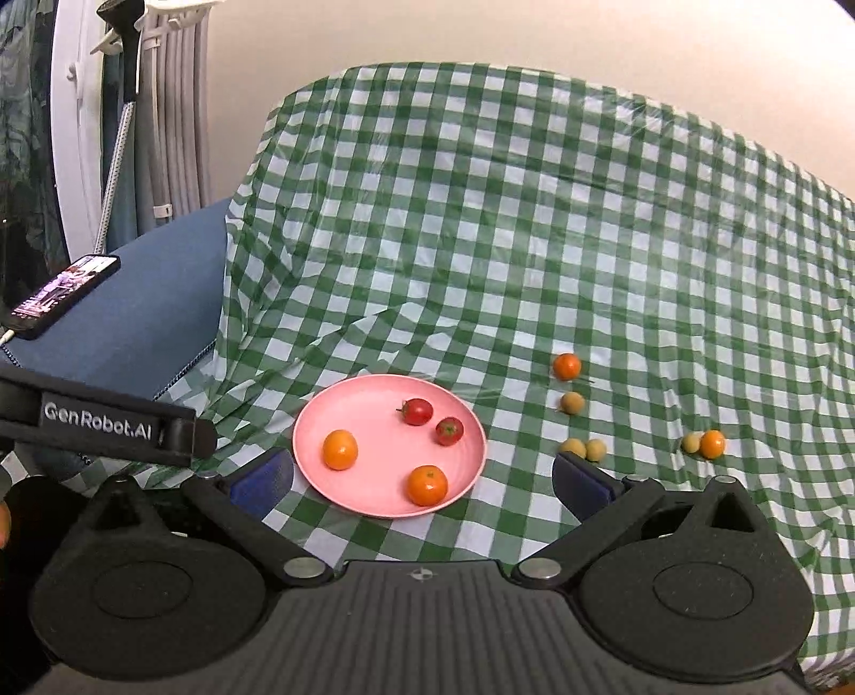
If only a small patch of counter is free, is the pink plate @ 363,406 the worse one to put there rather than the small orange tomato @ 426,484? yes
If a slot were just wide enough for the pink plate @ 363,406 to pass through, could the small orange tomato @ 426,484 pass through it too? yes
